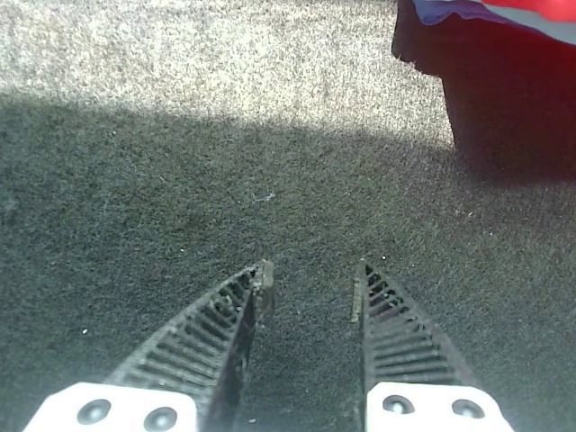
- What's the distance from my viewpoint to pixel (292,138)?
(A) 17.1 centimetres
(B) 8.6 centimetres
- A
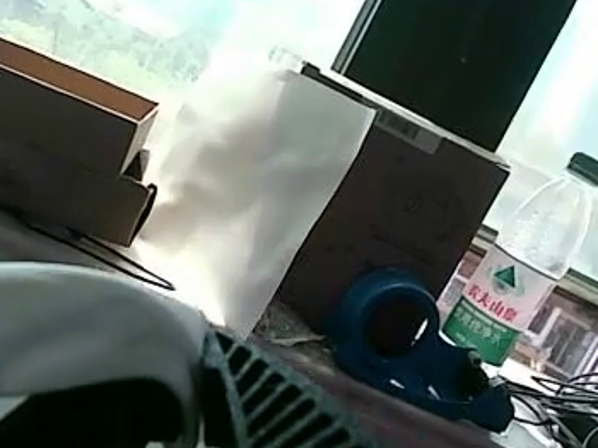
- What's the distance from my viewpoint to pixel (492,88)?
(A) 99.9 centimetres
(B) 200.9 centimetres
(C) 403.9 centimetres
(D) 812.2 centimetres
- A
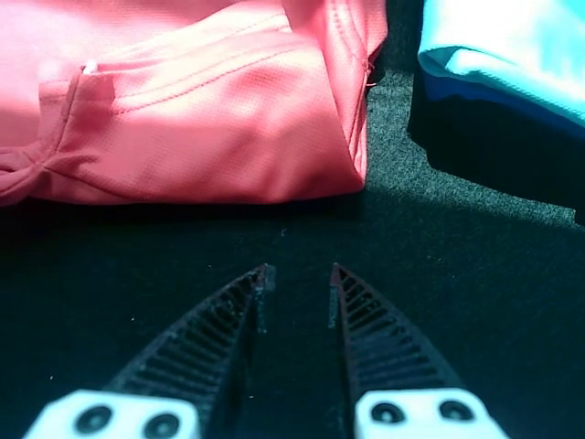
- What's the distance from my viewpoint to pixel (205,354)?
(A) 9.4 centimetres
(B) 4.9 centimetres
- A
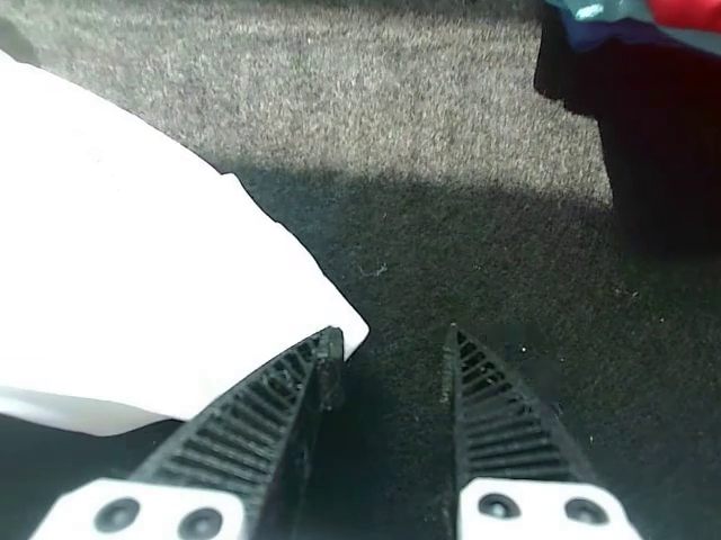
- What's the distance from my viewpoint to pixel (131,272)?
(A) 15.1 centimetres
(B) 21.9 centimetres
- A
